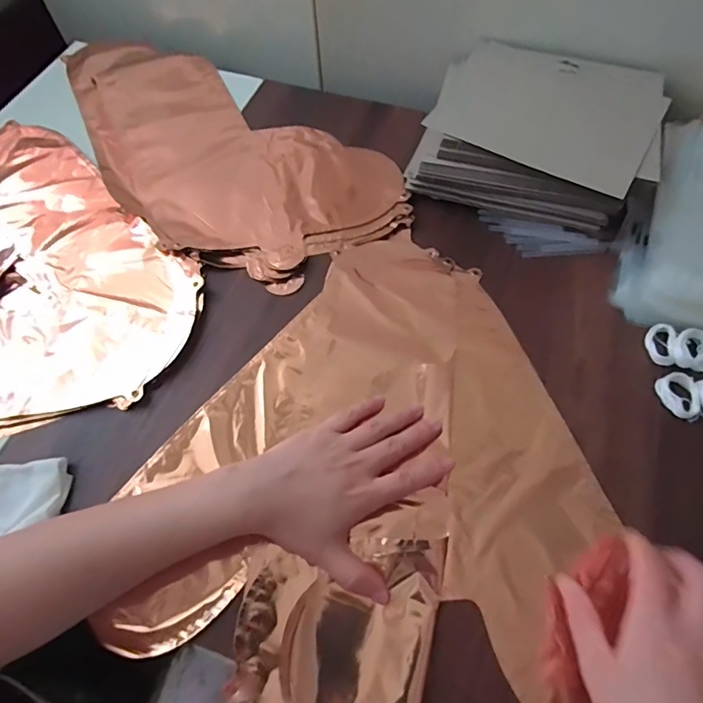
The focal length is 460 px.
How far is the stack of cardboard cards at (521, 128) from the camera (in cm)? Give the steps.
Edge pixels: (440, 90), (661, 145)
True size ~ 23.9 cm
Size in the image = sqrt((661 - 440)**2 + (145 - 90)**2) = 228 px
Depth = focal length * true size / size in the image = 460 * 23.9 / 228 = 48.2 cm
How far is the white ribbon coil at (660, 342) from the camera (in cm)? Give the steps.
Edge pixels: (660, 323), (660, 366)
True size ~ 3.6 cm
Size in the image = 366 - 323 = 43 px
Depth = focal length * true size / size in the image = 460 * 3.6 / 43 = 38.5 cm
